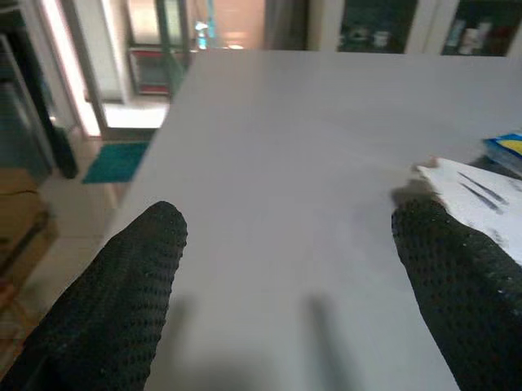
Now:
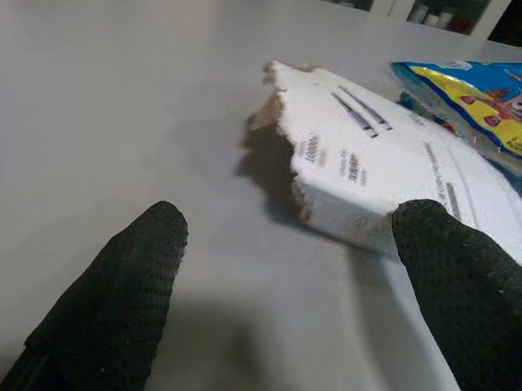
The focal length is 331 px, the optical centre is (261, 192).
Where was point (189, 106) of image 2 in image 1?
[355, 195]
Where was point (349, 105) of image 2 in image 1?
[475, 190]
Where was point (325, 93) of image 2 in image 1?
[458, 185]
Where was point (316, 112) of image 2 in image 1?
[462, 204]
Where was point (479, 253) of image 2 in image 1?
on the gripper
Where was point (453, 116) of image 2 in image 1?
out of view
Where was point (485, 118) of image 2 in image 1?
out of view
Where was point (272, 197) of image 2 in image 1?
hidden
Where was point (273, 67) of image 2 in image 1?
[421, 173]
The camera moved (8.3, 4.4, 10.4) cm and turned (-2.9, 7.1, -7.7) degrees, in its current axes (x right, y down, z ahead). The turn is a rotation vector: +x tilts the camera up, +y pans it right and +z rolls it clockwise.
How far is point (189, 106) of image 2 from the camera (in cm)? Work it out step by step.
Match in image 1: (355, 195)
Lens distortion: small
Without the rotation = (355, 195) rotated by (2.9, -7.1, 7.7) degrees = (312, 188)
Disparity in x = 312 - 189 = 123 px
Pixels from centre = 312 - 261 = 51 px
Depth = (focal length * move right - pixels from centre * move ahead) / disparity = (331 * 8.3 - 51 * 10.4) / 123 = (2747.3 - 530.4) / 123 = 2216.9 / 123 = 18.0 cm
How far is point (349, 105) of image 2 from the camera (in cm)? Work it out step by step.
Match in image 1: (475, 190)
Lens distortion: small
Without the rotation = (475, 190) rotated by (2.9, -7.1, 7.7) degrees = (420, 198)
Disparity in y = 198 - 105 = 93 px
Pixels from centre = 198 - 192 = 6 px
Depth = (focal length * move down - pixels from centre * move ahead) / disparity = (331 * 4.4 - 6 * 10.4) / 93 = (1456.4 - 62.4) / 93 = 1394 / 93 = 15.0 cm
